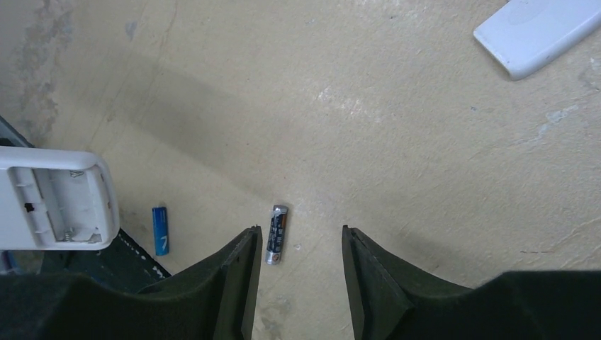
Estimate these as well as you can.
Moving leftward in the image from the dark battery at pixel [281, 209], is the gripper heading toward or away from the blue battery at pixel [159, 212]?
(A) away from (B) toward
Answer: B
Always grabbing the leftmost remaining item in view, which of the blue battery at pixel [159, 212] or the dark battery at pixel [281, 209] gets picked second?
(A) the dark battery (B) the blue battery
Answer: A
